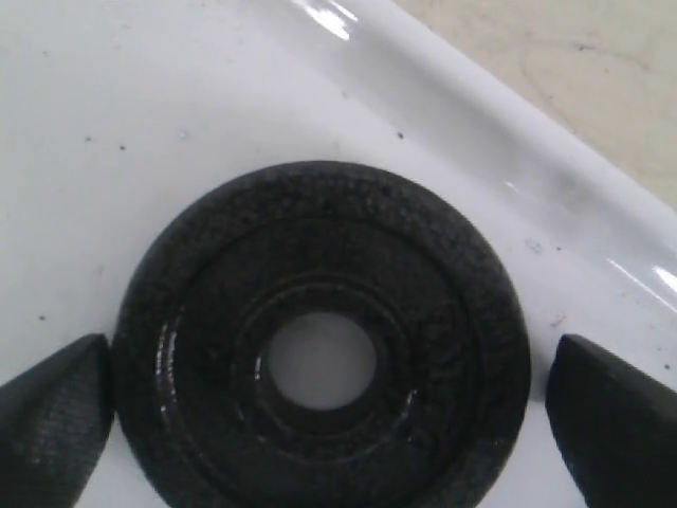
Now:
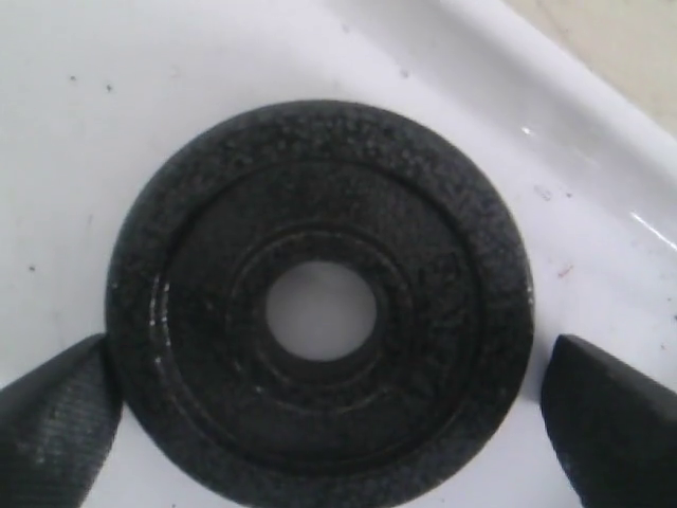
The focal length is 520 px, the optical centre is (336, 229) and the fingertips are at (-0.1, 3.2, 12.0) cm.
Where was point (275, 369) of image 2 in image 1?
[277, 419]
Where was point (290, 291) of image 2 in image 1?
[292, 343]
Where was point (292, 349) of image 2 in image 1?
[294, 399]
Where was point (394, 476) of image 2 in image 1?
out of view
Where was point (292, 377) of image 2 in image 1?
[294, 426]
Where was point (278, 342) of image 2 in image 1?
[281, 392]
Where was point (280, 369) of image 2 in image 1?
[283, 419]
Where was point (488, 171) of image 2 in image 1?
[480, 229]
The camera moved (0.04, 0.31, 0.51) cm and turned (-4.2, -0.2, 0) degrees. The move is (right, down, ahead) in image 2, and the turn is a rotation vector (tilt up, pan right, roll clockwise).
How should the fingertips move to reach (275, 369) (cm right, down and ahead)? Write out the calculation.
In image 1: (277, 419)
Lens distortion: small, but there's too little parallax to triangulate reliably
Depth by eye ≈ 10.1 cm
Right of the camera = (x - centre x) × depth / focal length = (275 - 336) × 10.1 / 520 = -1.2 cm
Down from the camera = (y - centre y) × depth / focal length = (369 - 229) × 10.1 / 520 = 2.7 cm
From the fingertips = (right, down, depth) - fingertips = (-1.2, 2.7, 10.1) - (-0.1, 3.2, 12.0) = (-1.1, -0.5, -1.9) cm
Would the fingertips close on that exact spot? maybe
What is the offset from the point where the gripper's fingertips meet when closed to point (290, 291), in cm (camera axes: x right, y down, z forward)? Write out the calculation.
In image 1: (292, 343)
Lens distortion: small, but there's too little parallax to triangulate reliably
Depth by eye ≈ 10.4 cm
Right of the camera = (x - centre x) × depth / focal length = (290 - 336) × 10.4 / 520 = -0.9 cm
Down from the camera = (y - centre y) × depth / focal length = (291 - 229) × 10.4 / 520 = 1.2 cm
From the fingertips = (right, down, depth) - fingertips = (-0.9, 1.2, 10.4) - (-0.1, 3.2, 12.0) = (-0.8, -2.0, -1.6) cm
Would the fingertips close on that exact spot? no
